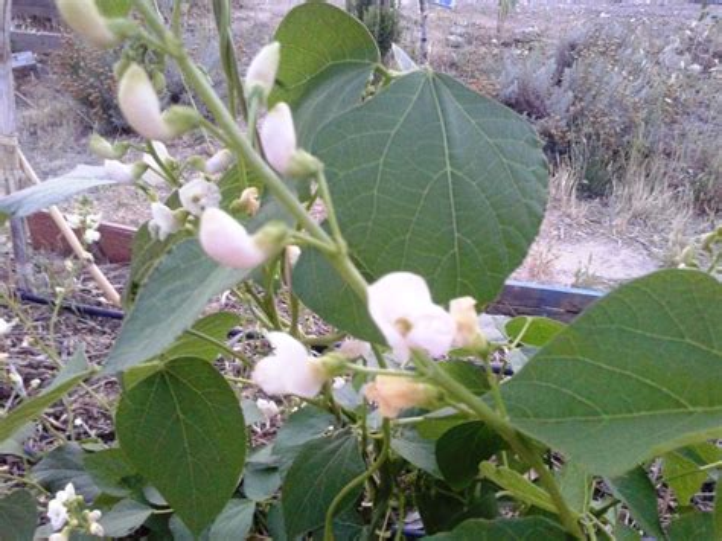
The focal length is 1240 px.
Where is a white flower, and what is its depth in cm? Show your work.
Location: (410, 316)
Edges: (376, 281), (444, 354)
Size in the image = √((444 − 376)² + (354 − 281)²) = 100 px
Real size ≈ 2.6 cm
Distance = focal length × real size ÷ size in the image = 1240 × 2.6 ÷ 100 = 32.2 cm
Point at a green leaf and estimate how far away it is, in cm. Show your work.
Location: (434, 185)
Edges: (337, 118), (526, 252)
Size in the image = √((526 − 337)² + (252 − 118)²) = 232 px
Real size ≈ 7.3 cm
Distance = focal length × real size ÷ size in the image = 1240 × 7.3 ÷ 232 = 39.0 cm
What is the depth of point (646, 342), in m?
0.350
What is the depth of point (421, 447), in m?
0.485
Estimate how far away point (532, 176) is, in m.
0.399
